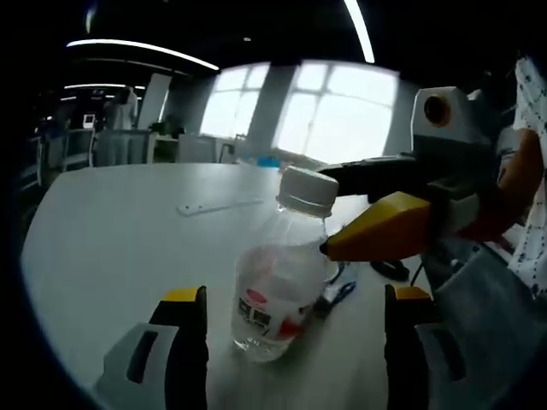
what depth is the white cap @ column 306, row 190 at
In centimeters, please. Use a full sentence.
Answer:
Looking through the camera, the white cap @ column 306, row 190 is about 8.8 cm away.
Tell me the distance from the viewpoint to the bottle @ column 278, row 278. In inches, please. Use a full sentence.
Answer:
From the viewpoint of this photo, the bottle @ column 278, row 278 is 3.8 in away.
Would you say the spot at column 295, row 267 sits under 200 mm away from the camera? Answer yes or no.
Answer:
Yes.
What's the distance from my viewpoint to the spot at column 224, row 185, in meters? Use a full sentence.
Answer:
From the lens, the spot at column 224, row 185 is about 0.653 m away.
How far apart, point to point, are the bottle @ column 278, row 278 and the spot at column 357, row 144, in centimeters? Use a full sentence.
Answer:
The segment joining the bottle @ column 278, row 278 and the spot at column 357, row 144 has a length of 258.3 cm.
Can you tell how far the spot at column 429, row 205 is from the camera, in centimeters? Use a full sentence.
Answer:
Along the camera's viewing axis, the spot at column 429, row 205 is 7.3 cm out.
